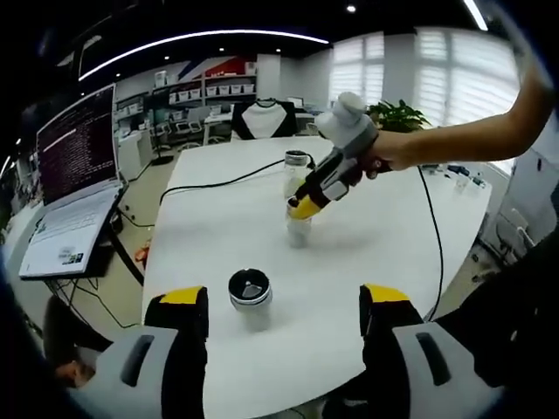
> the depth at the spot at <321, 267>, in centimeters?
30.3 cm from the camera.
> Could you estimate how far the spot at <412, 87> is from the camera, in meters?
Its depth is about 1.748 m.
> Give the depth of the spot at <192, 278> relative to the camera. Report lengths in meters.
The camera is 0.265 m from the spot at <192, 278>.
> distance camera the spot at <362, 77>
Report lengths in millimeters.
Roughly 2586 mm from the viewpoint.
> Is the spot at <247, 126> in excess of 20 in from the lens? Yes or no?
yes
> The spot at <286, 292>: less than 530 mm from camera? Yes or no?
yes
